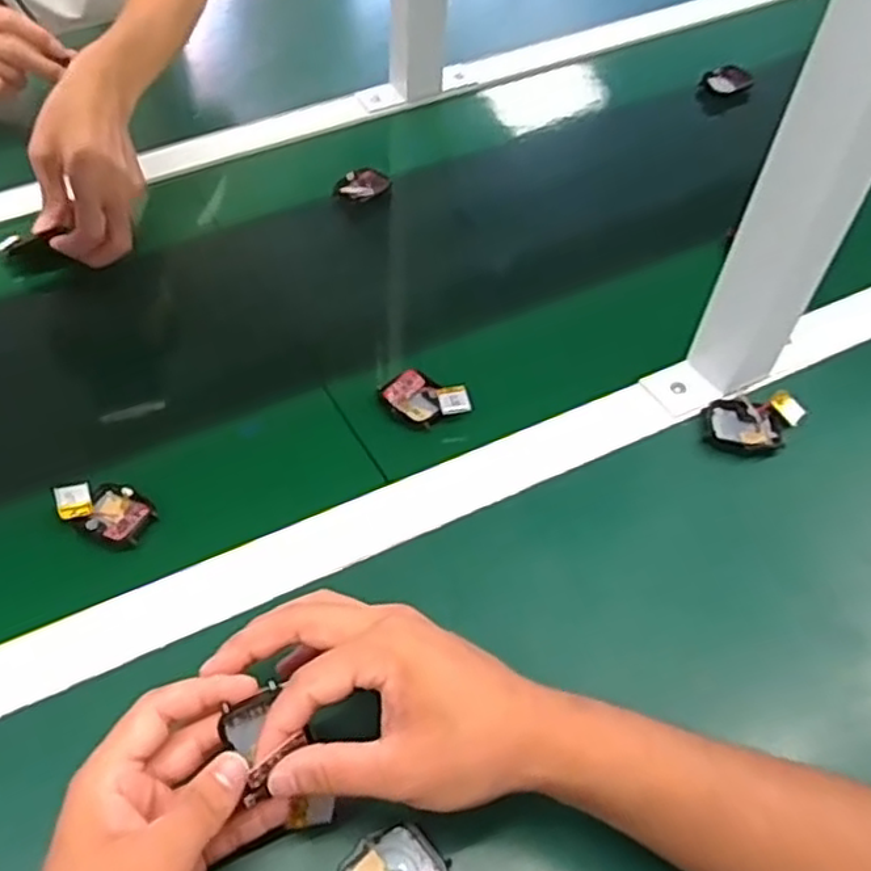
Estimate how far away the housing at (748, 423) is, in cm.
51.9
